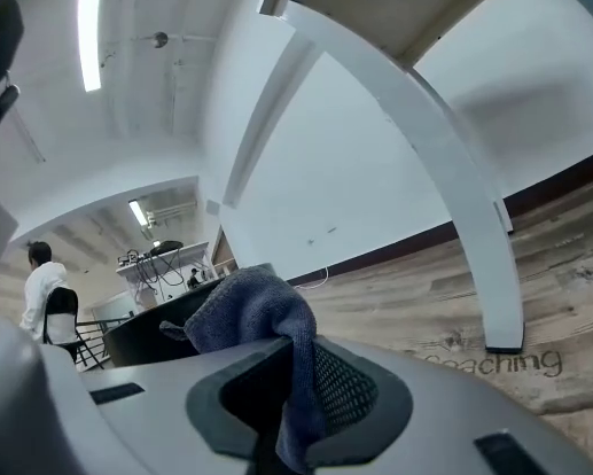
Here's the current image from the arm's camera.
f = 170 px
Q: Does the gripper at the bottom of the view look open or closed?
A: The gripper looks closed on the fabric it is holding.
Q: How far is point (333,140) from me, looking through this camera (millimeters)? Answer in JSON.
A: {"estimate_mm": 990}
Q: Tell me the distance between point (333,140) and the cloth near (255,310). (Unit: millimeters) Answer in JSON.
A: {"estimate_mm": 1128}
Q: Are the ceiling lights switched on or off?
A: Switched on
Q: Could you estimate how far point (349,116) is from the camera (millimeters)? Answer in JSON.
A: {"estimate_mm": 857}
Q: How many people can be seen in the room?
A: One person
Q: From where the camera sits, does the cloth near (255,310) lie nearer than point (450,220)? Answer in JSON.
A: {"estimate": true}
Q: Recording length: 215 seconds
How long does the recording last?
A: The recording lasts 215 seconds.
